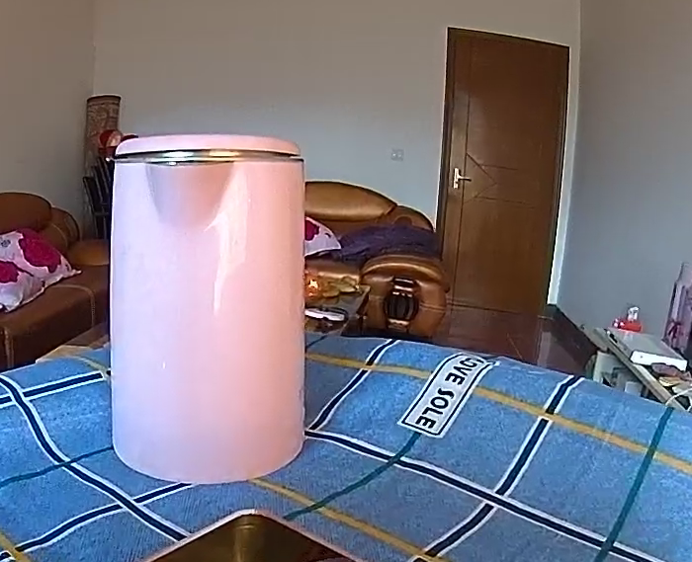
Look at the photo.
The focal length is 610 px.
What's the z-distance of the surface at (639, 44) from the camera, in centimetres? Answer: 299.5 centimetres
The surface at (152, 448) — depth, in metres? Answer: 0.363 metres
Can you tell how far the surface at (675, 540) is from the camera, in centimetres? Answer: 30.3 centimetres
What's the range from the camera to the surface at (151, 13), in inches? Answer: 165.0 inches
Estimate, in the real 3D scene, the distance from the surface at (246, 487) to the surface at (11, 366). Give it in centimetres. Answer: 200.6 centimetres
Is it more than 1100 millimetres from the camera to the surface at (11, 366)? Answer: Yes
